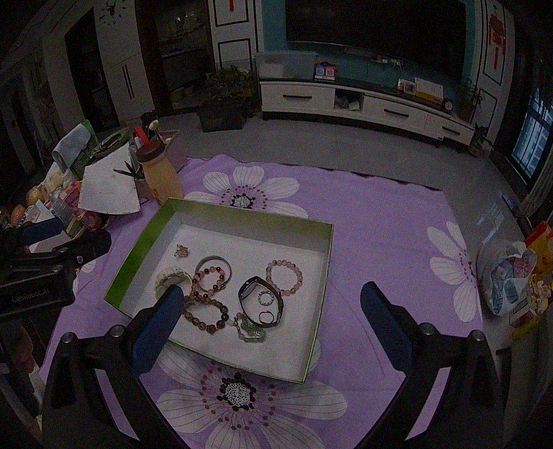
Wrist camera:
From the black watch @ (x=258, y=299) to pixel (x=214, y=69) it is 217 centimeters.
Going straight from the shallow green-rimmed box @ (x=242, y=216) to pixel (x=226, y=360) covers 21 centimeters.
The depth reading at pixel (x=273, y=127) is 165 centimeters.
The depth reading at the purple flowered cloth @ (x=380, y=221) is 37 centimeters.
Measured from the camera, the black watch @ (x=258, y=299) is 29 centimeters away.
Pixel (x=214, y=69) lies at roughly 162 centimeters from the camera.
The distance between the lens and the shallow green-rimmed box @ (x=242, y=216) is 32 centimeters.
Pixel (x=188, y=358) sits 23 centimeters from the camera.
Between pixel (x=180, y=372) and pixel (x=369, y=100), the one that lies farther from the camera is pixel (x=369, y=100).
